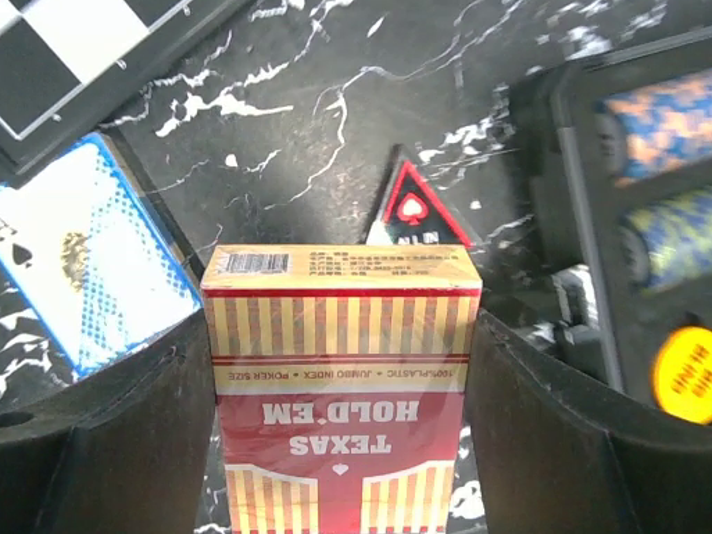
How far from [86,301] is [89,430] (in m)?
0.190

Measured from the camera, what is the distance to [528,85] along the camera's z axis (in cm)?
26.9

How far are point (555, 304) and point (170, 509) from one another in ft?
0.661

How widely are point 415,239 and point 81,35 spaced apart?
0.575 feet

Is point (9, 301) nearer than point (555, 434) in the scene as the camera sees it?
No

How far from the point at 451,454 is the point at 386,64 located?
0.620ft

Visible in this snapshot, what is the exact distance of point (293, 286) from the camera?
0.405ft

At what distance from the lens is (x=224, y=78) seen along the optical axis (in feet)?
0.828

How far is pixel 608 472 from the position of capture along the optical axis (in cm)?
6.5

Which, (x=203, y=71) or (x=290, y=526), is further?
(x=203, y=71)

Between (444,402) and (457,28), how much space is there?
20.0 cm

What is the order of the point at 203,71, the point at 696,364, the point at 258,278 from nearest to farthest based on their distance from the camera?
the point at 258,278 < the point at 203,71 < the point at 696,364

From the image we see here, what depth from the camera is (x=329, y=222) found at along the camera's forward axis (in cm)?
27.3

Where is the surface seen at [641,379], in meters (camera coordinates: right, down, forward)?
(0.135, 0.053, 0.258)

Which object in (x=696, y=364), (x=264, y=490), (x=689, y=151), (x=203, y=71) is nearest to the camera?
(x=264, y=490)

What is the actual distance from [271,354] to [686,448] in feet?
0.314

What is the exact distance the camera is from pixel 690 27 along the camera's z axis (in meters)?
0.289

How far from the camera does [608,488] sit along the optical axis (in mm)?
65

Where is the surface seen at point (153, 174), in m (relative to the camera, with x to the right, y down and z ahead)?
(-0.096, -0.044, 0.254)

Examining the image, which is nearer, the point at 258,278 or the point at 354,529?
the point at 258,278

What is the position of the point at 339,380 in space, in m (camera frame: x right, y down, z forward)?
(-0.004, 0.028, 0.137)

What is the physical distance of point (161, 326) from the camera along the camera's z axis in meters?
0.246

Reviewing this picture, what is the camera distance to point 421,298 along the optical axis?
12.7cm
